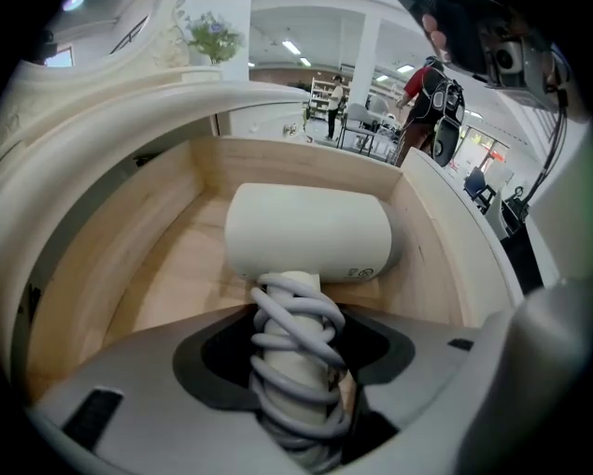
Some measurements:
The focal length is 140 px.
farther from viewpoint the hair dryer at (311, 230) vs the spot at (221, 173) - the spot at (221, 173)
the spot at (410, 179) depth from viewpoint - 0.118 m
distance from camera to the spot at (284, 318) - 0.066 m
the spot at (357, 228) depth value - 0.089 m
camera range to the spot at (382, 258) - 0.093 m
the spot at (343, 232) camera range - 0.088 m
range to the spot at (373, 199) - 0.101 m
